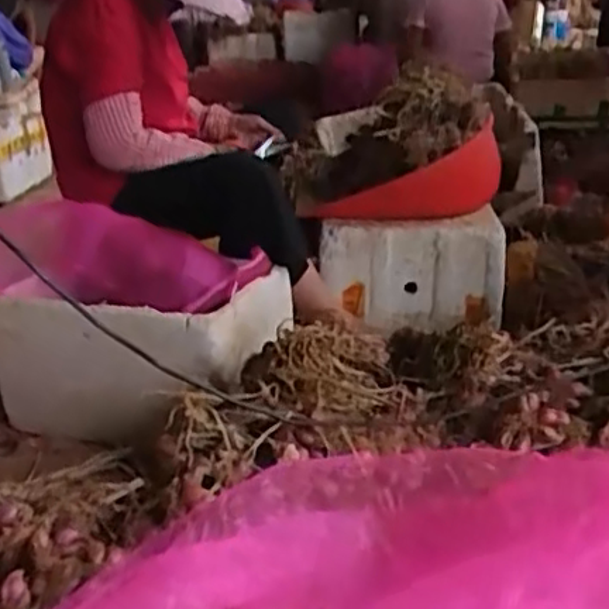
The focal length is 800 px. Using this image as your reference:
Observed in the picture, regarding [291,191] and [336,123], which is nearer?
[291,191]

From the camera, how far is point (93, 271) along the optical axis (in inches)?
57.29

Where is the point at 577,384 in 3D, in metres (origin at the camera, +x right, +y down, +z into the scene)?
(0.352, 0.103, 1.033)

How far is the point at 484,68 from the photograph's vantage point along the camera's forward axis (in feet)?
8.901

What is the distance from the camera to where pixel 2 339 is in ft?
4.664

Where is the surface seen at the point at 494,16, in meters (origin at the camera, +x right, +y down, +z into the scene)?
(0.581, -0.883, 2.424)

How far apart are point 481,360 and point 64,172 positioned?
1.094m

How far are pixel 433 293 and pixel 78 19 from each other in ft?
2.856

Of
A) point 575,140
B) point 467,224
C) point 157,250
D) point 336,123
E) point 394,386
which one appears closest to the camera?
point 394,386

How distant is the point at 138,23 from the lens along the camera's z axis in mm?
1522

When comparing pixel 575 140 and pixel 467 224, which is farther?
pixel 575 140

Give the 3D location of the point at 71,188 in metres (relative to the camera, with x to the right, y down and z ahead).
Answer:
(-0.521, -0.260, 1.772)

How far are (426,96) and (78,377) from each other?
0.815m

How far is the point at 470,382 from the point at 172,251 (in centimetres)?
60.0

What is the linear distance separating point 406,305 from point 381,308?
2.24 inches

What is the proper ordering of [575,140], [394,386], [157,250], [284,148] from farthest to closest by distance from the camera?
1. [575,140]
2. [284,148]
3. [157,250]
4. [394,386]

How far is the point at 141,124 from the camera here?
158.1cm

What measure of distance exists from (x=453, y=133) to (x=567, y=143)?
4.080ft

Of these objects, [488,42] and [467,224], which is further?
[488,42]

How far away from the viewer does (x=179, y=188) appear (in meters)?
1.587

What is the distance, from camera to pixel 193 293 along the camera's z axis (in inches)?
54.88

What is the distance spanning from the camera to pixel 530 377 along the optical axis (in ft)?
3.549

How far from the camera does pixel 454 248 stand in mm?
1534
